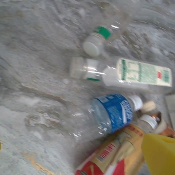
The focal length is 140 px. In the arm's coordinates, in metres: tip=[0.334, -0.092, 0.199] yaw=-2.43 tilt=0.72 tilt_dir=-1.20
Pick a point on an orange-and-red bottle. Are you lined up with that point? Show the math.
Orange-and-red bottle: pixel (113, 155)
Going straight down, the gripper lands at: (43, 127)
Error right in the image: about 0.112 m
Error up in the image: about -0.044 m
Image right, in the arm's axes = (cos(yaw), sin(yaw)) = (cos(-2.43), sin(-2.43)) = (-0.757, -0.653)
Image up, in the arm's axes = (-sin(yaw), cos(yaw)) = (0.653, -0.757)
Move = error right * image right + error up * image up = 0.112 * (-0.757, -0.653) + (-0.044) * (0.653, -0.757) = (-0.114, -0.040) m
Target = tip + move = (0.334, -0.092) + (-0.114, -0.040) = (0.220, -0.132) m
Length of the move = sqrt((-0.114)^2 + (-0.040)^2) = 0.121 m
Lined up (within 0.02 m)? 0.121 >= 0.02, so no
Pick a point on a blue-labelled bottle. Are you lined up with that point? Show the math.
Blue-labelled bottle: pixel (112, 113)
Going straight down, the gripper lands at: (43, 127)
Error right in the image: about 0.110 m
Error up in the image: about 0.024 m
Image right, in the arm's axes = (cos(yaw), sin(yaw)) = (cos(-2.43), sin(-2.43)) = (-0.757, -0.653)
Image up, in the arm's axes = (-sin(yaw), cos(yaw)) = (0.653, -0.757)
Move = error right * image right + error up * image up = 0.110 * (-0.757, -0.653) + 0.024 * (0.653, -0.757) = (-0.068, -0.090) m
Target = tip + move = (0.334, -0.092) + (-0.068, -0.090) = (0.266, -0.182) m
Length of the move = sqrt((-0.068)^2 + (-0.090)^2) = 0.113 m
Lined up (within 0.02 m)? 0.113 >= 0.02, so no
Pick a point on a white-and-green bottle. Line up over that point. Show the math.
White-and-green bottle: pixel (139, 72)
Going straight down, the gripper lands at: (43, 127)
Error right in the image: about 0.169 m
Error up in the image: about 0.099 m
Image right, in the arm's axes = (cos(yaw), sin(yaw)) = (cos(-2.43), sin(-2.43)) = (-0.757, -0.653)
Image up, in the arm's axes = (-sin(yaw), cos(yaw)) = (0.653, -0.757)
Move = error right * image right + error up * image up = 0.169 * (-0.757, -0.653) + 0.099 * (0.653, -0.757) = (-0.063, -0.185) m
Target = tip + move = (0.334, -0.092) + (-0.063, -0.185) = (0.271, -0.277) m
Length of the move = sqrt((-0.063)^2 + (-0.185)^2) = 0.195 m
Lined up already (within 0.02 m)? 0.195 >= 0.02, so no
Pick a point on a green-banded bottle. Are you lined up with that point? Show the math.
Green-banded bottle: pixel (97, 40)
Going straight down, the gripper lands at: (43, 127)
Error right in the image: about 0.093 m
Error up in the image: about 0.163 m
Image right, in the arm's axes = (cos(yaw), sin(yaw)) = (cos(-2.43), sin(-2.43)) = (-0.757, -0.653)
Image up, in the arm's axes = (-sin(yaw), cos(yaw)) = (0.653, -0.757)
Move = error right * image right + error up * image up = 0.093 * (-0.757, -0.653) + 0.163 * (0.653, -0.757) = (0.036, -0.184) m
Target = tip + move = (0.334, -0.092) + (0.036, -0.184) = (0.370, -0.276) m
Length of the move = sqrt(0.036^2 + (-0.184)^2) = 0.187 m
Lined up (within 0.02 m)? 0.187 >= 0.02, so no
